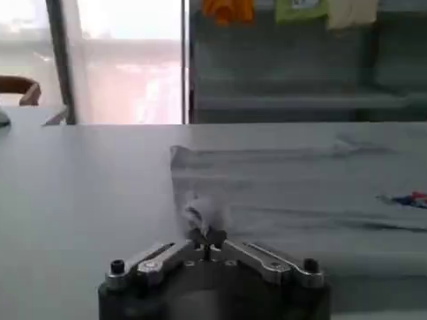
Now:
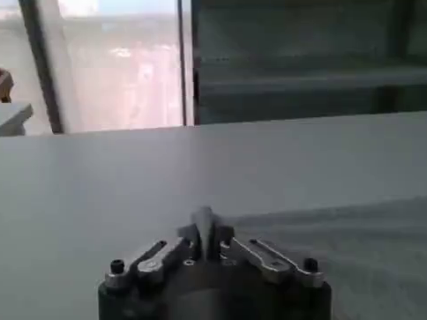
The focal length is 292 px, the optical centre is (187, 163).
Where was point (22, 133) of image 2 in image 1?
[61, 126]
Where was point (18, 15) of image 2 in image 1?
[47, 36]
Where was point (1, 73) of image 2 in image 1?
[32, 83]
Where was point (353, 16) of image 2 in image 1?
[328, 50]
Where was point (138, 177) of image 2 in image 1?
[143, 148]
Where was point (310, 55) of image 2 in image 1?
[292, 80]
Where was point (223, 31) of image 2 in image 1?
[219, 57]
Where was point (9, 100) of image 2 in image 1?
[37, 105]
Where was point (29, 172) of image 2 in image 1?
[77, 144]
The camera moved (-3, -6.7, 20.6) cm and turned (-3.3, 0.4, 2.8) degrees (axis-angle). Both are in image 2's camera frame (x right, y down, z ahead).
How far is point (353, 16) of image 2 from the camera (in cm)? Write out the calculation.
Match in image 1: (328, 50)
Lens distortion: small
Without the rotation = (328, 50) rotated by (3.3, -0.4, -2.8) degrees = (323, 24)
Disparity in x = 323 - 353 = -30 px
Pixels from centre = 323 - 187 = 136 px
Depth = (focal length * move right - pixels from centre * move ahead) / disparity = (292 * (-3) - 136 * 20.6) / (-30) = (-876 - 2801.6) / (-30) = -3677.6 / (-30) = 122.6 cm
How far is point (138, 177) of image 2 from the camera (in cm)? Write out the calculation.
Match in image 1: (143, 148)
Lens distortion: small
Without the rotation = (143, 148) rotated by (3.3, -0.4, -2.8) degrees = (140, 133)
Disparity in y = 133 - 177 = -44 px
Pixels from centre = 133 - 163 = -30 px
Depth = (focal length * move down - pixels from centre * move ahead) / disparity = (292 * (-6.7) - (-30) * 20.6) / (-44) = (-1956.4 - (-618)) / (-44) = -1338.4 / (-44) = 30.4 cm
